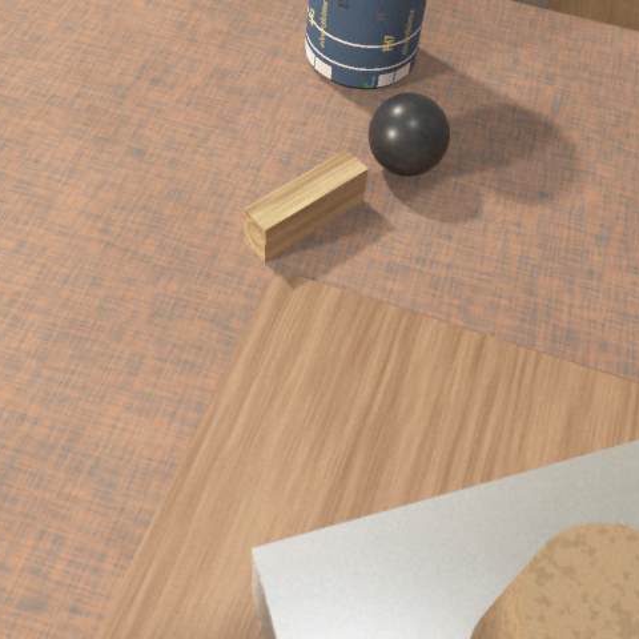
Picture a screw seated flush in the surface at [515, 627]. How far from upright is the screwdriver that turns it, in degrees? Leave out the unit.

90

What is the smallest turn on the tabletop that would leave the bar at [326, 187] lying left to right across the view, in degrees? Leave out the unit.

41

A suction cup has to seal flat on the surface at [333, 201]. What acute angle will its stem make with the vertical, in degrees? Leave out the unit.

90

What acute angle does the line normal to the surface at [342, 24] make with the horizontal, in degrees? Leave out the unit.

0

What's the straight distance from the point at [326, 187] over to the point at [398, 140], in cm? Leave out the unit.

4

